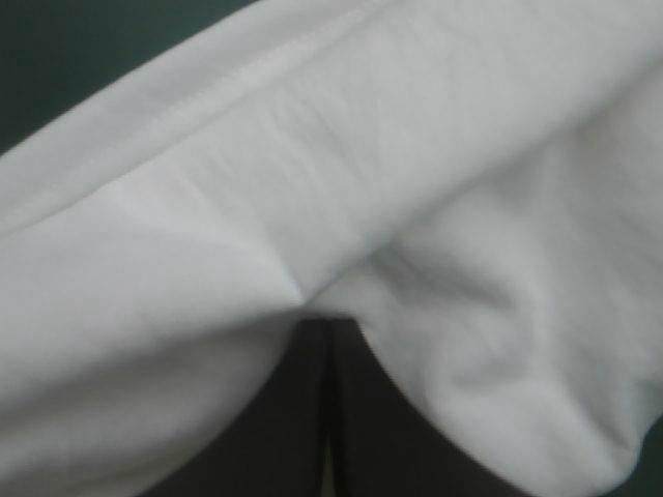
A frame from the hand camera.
Operator: From the camera's point of view, is pixel 289,130 more than 0.05 m away?
A) Yes
B) No
Robot: A) Yes
Operator: please estimate depth for pixel 629,234
A) 0.112 m
B) 0.242 m
C) 0.356 m
D) 0.165 m
Robot: A) 0.112 m
Operator: Report the depth value at pixel 654,135.
A) 0.108 m
B) 0.206 m
Robot: A) 0.108 m
Operator: Work out how far pixel 629,234 is from pixel 289,130.
A) 0.050 m
B) 0.077 m
C) 0.033 m
Robot: B) 0.077 m
Operator: Check: pixel 219,106 nearer than 0.25 m to camera?
A) Yes
B) No
Robot: A) Yes
Operator: Tell me the distance from the camera to pixel 484,250.
A) 0.050 m
B) 0.074 m
C) 0.110 m
Robot: C) 0.110 m
